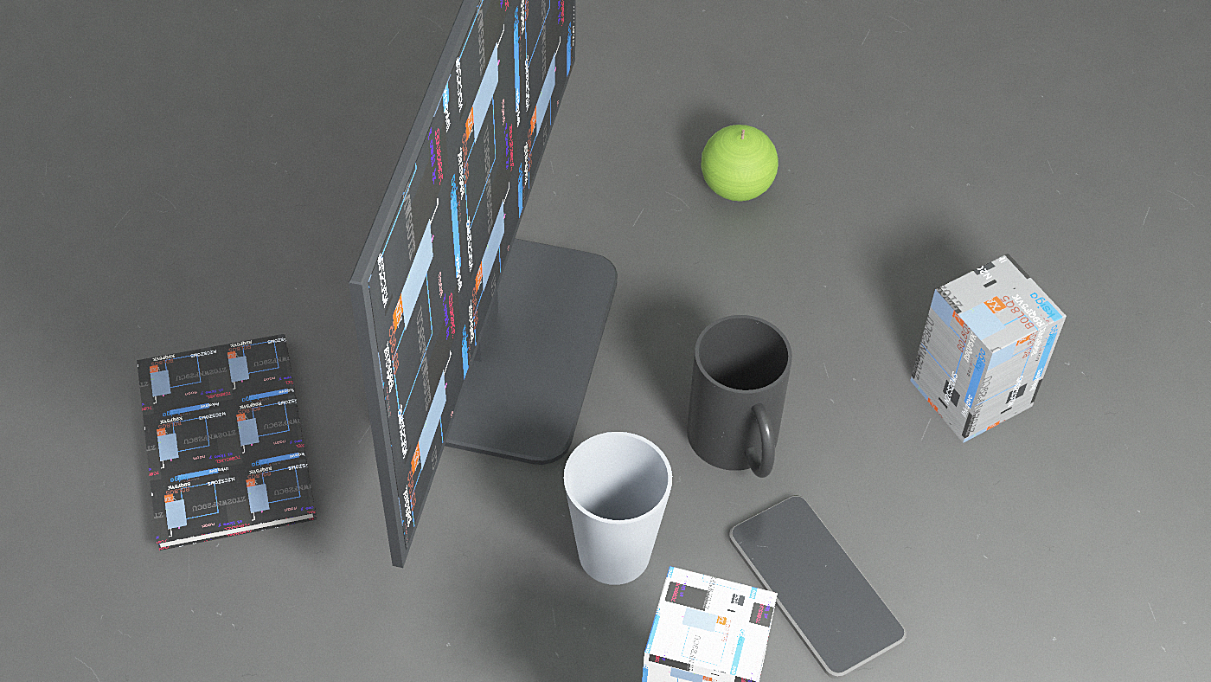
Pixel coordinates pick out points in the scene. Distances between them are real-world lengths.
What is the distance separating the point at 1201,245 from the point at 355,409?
75.9cm

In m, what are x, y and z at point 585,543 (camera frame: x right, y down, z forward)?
(-0.015, 0.150, 1.317)

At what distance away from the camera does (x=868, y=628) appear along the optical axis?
1.334 meters

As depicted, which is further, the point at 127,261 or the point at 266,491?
the point at 127,261

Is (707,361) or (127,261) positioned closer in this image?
(707,361)

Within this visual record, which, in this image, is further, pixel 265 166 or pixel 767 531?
pixel 265 166

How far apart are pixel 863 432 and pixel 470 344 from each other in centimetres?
33.6

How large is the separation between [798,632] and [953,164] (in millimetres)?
514

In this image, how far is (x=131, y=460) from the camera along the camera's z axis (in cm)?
141.9

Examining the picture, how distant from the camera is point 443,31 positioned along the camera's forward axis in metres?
1.719

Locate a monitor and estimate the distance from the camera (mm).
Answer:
[460,263], 1266 mm

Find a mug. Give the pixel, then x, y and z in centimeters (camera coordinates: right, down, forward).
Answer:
[738,414], at (10.2, 5.7, 136.2)

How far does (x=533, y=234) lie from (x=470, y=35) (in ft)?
1.397

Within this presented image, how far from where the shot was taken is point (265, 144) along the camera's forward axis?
5.336 ft

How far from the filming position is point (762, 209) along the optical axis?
1.592 m

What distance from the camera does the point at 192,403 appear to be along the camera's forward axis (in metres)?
1.440

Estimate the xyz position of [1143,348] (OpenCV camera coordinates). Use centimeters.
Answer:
(45.8, 0.6, 150.7)

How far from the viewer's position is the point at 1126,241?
1.578m

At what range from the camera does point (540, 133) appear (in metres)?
1.481
